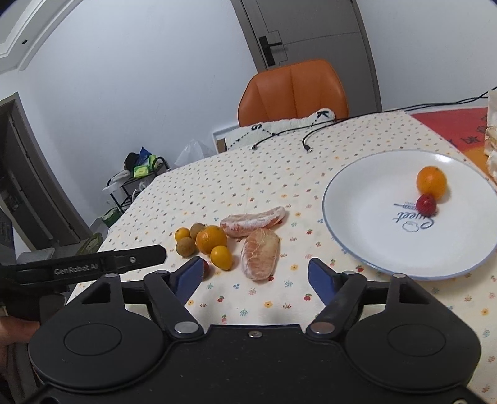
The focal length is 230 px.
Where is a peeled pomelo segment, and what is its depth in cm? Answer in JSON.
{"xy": [259, 251], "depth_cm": 24.2}
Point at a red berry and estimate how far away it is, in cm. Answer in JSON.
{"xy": [427, 204], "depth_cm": 19.8}
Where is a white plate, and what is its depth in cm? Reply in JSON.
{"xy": [370, 212], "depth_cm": 24.5}
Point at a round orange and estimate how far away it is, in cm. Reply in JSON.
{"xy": [432, 180], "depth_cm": 20.4}
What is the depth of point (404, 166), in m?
0.257
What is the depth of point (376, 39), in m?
1.111
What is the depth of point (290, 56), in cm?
139.6
